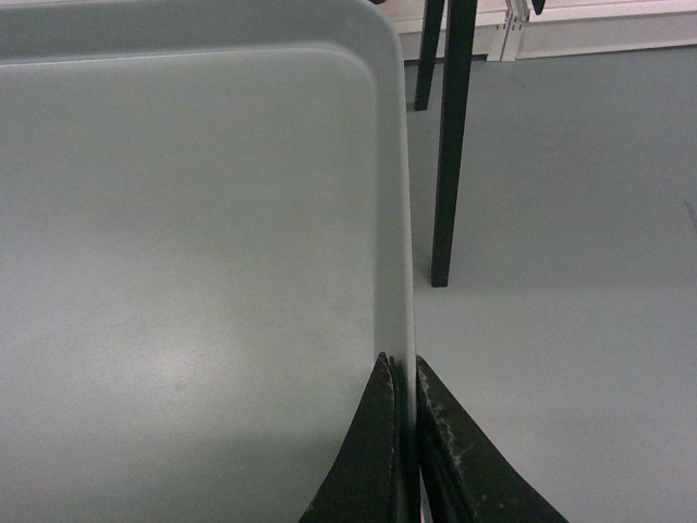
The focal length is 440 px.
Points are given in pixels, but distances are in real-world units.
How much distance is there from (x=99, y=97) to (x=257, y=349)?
10.9 centimetres

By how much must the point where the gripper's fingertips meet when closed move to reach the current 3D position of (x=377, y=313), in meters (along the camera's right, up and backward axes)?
(-0.004, 0.012, -0.010)

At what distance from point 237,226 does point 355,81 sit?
64 millimetres

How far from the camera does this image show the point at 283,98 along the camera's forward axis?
0.145 meters

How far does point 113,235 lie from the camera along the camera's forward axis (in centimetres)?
12.5

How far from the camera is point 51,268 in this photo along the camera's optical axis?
121 mm

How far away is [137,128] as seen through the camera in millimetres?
143

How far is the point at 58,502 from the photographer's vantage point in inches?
3.83

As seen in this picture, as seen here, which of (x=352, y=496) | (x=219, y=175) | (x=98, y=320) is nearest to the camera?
(x=352, y=496)

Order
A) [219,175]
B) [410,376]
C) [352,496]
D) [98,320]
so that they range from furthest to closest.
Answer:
[219,175] → [98,320] → [410,376] → [352,496]

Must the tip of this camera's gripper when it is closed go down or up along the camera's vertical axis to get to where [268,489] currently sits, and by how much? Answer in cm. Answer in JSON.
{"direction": "down", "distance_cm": 2.6}

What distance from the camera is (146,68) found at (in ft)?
0.500

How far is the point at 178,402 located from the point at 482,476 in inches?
2.87

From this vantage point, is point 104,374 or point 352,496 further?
point 104,374

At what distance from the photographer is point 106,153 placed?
0.455 ft

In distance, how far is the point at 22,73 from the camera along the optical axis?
0.159 metres

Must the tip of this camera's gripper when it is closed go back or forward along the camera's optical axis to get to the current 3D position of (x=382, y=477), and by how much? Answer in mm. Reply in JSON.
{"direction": "back", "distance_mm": 37}

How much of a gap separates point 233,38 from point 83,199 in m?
0.074

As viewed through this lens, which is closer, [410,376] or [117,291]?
[410,376]

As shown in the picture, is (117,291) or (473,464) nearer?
(473,464)

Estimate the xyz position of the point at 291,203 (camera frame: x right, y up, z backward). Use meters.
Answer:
(-0.019, 0.019, -0.128)

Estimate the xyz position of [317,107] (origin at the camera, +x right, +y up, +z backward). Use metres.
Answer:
(-0.013, 0.053, -0.143)

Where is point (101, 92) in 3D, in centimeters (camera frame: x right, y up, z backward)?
(-8.8, 6.1, -15.0)

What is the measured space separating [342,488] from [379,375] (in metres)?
0.028

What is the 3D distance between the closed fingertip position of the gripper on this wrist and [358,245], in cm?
3.6

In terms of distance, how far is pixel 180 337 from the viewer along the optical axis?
11.1 centimetres

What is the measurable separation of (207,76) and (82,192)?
2.23 inches
